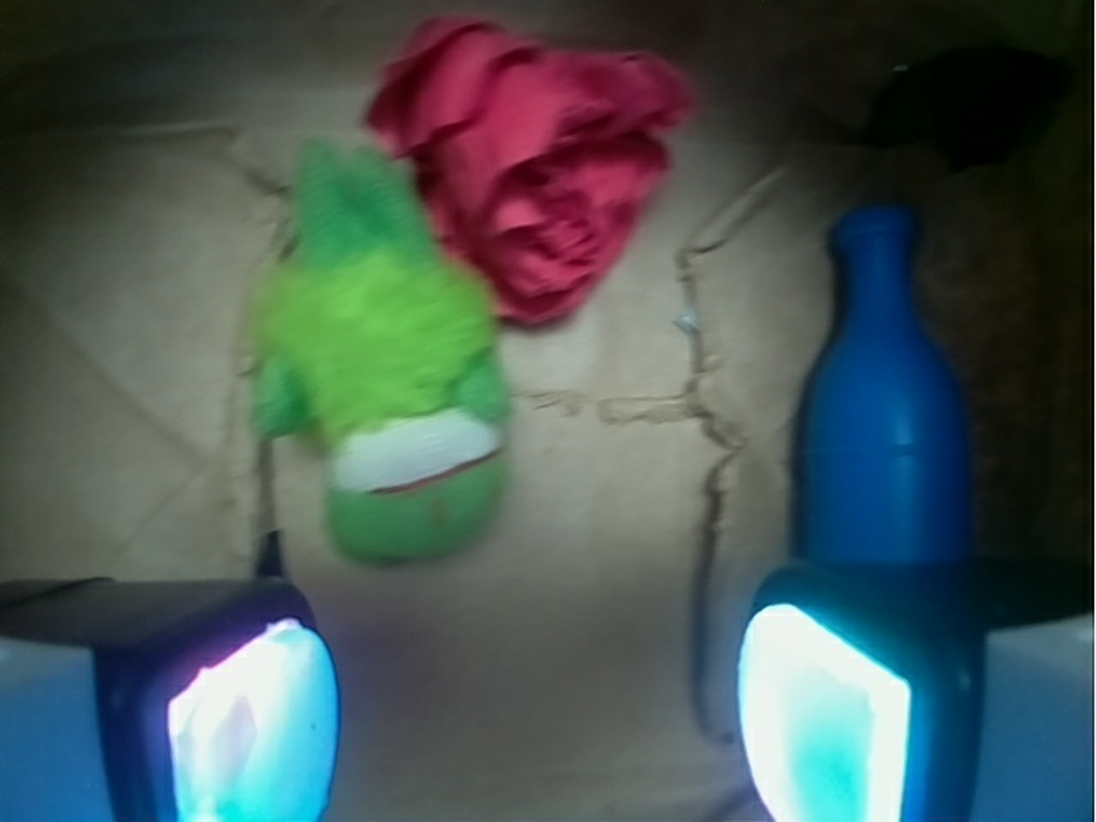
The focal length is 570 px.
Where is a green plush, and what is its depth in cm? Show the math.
Location: (374, 329)
Opposite edges: (378, 561), (385, 160)
Apparent size = √((385 − 378)² + (561 − 160)²) = 401 px
True size ≈ 7.3 cm
Depth = focal length × true size ÷ apparent size = 570 × 7.3 ÷ 401 = 10.4 cm
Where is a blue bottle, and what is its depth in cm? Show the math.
Location: (884, 480)
Opposite edges: (810, 385), (956, 385)
Apparent size = 956 − 810 = 146 px
True size ≈ 3.0 cm
Depth = focal length × true size ÷ apparent size = 570 × 3.0 ÷ 146 = 11.7 cm
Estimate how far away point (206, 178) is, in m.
0.121
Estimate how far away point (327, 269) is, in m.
0.097
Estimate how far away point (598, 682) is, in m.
0.132
